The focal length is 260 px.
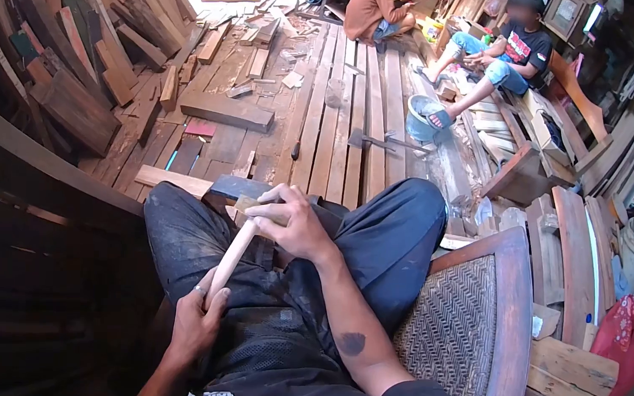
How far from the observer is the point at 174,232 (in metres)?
0.51

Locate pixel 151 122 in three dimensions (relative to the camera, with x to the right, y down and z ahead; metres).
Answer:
(-0.999, -0.451, 1.297)

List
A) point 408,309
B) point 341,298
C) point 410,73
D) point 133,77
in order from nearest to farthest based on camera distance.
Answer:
1. point 341,298
2. point 408,309
3. point 133,77
4. point 410,73

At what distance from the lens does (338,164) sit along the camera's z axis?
4.042 feet

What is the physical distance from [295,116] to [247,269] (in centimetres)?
102.7

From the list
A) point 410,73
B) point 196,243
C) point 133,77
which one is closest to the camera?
point 196,243

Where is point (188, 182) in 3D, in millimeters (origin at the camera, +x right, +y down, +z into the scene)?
(-612, -69, 1138)

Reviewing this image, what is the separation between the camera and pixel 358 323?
1.241ft

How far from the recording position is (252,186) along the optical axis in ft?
1.76

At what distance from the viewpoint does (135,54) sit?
1.71 metres

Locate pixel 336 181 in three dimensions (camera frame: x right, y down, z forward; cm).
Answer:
(8.6, -7.2, 117.4)

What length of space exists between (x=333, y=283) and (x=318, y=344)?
0.406 ft

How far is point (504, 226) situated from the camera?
2.972 ft

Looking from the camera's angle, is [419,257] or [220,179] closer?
[419,257]

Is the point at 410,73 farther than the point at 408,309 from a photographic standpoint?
Yes

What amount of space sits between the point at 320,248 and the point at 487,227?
1162 millimetres

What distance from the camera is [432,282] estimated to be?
420 millimetres

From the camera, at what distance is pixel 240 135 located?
1403 millimetres

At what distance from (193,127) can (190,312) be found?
131.7cm

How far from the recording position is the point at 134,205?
53.6cm

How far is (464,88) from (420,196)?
2.17 meters

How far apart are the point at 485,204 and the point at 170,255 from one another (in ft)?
5.44

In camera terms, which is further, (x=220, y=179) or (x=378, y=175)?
(x=378, y=175)
